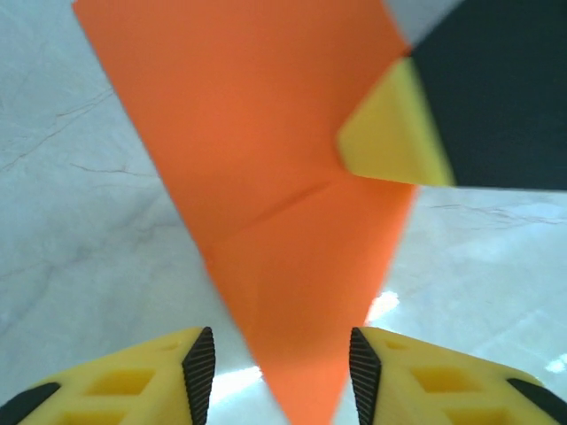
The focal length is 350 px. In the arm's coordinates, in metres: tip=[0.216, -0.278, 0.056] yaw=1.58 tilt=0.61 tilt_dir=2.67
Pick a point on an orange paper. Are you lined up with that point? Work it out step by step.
Orange paper: pixel (239, 90)
Spot straight below the gripper: (247, 314)
Error right in the image ~ -0.003 m
Error up in the image ~ 0.086 m
Image right, in the arm's axes = (cos(yaw), sin(yaw)) = (cos(1.58), sin(1.58)) = (-0.009, 1.000)
Image up, in the arm's axes = (-sin(yaw), cos(yaw)) = (-1.000, -0.009)
Move = error right * image right + error up * image up = -0.003 * (-0.009, 1.000) + 0.086 * (-1.000, -0.009) = (-0.086, -0.004) m
New position = tip + move = (0.216, -0.278) + (-0.086, -0.004) = (0.130, -0.282) m
Distance to move = sqrt((-0.086)**2 + (-0.004)**2) = 0.086 m
Lined up (within 0.02 m)? 0.086 >= 0.02, so no
